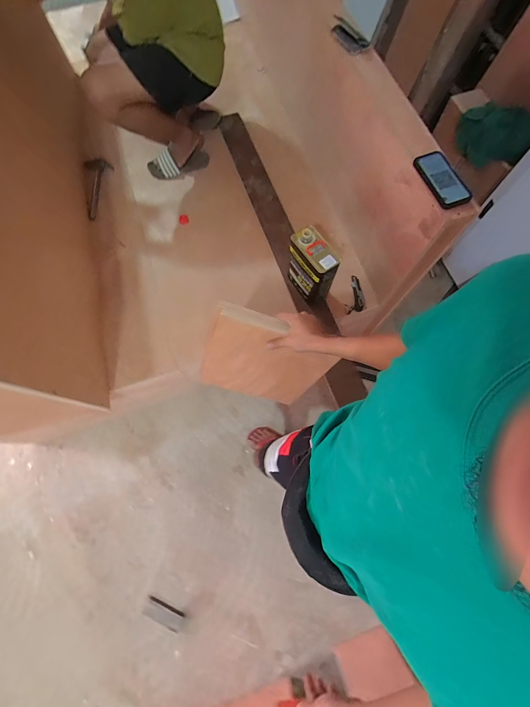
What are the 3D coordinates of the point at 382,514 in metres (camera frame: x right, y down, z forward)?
(0.109, 0.149, 0.287)

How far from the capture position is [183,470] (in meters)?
1.417

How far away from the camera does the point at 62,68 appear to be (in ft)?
4.239

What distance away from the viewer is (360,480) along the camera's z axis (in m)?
0.340

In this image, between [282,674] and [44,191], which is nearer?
[44,191]

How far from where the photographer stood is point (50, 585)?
50.41 inches

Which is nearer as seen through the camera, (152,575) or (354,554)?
(354,554)

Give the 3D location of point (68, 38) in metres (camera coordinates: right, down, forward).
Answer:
(-0.925, -1.480, 1.456)

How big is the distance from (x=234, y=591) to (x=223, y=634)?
145mm

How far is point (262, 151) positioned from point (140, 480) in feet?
5.381

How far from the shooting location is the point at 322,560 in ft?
1.707

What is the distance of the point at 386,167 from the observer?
35.50 inches

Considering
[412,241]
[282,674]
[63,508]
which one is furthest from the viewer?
[63,508]

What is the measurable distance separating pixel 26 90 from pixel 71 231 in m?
0.720

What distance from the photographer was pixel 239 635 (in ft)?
4.099

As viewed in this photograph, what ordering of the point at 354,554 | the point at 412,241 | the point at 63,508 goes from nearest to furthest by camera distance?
the point at 354,554 → the point at 412,241 → the point at 63,508

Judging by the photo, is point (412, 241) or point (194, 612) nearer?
point (412, 241)

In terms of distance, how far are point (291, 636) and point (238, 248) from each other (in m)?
1.586

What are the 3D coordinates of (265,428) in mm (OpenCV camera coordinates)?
(1, 350, 1443)

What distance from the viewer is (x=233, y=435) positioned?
4.725ft

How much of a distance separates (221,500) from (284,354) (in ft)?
3.000

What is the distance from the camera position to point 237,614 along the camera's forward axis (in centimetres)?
128.1

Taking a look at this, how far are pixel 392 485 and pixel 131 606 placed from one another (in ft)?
4.925
